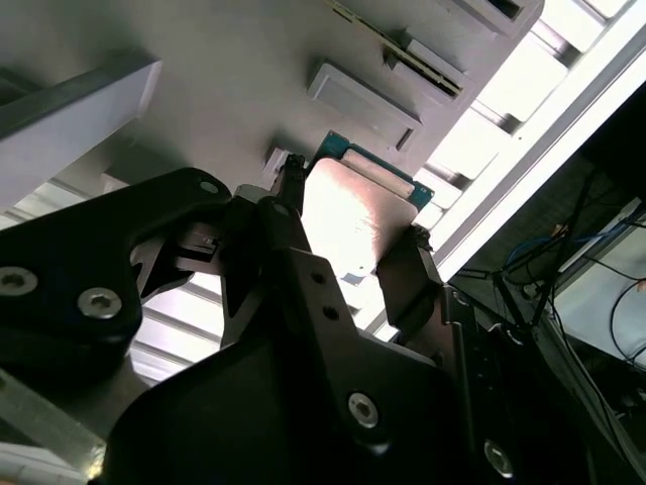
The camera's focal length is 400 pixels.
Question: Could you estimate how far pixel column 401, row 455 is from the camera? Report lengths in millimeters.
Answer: Somewhere near 62 millimeters.

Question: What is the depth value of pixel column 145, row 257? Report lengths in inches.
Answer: It's about 3.5 inches away.

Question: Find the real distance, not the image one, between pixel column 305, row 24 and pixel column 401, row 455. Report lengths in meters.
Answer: roughly 0.180 meters

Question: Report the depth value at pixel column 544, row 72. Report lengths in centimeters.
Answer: Estimated at 19.9 centimeters.

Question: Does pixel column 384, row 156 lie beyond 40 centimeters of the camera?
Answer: nope

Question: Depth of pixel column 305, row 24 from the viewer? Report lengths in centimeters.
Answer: 18.3 centimeters or so.

